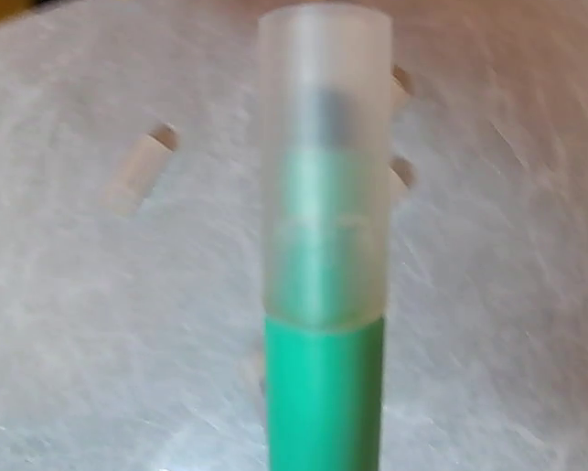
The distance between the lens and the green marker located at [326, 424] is 7.1 cm.
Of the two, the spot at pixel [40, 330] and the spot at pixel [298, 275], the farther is the spot at pixel [40, 330].
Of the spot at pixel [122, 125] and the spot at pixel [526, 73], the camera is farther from the spot at pixel [122, 125].
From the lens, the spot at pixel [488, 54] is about 24.3 cm away.
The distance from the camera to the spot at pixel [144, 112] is 28.3 cm.
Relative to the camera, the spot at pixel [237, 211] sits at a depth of 25.4 cm.
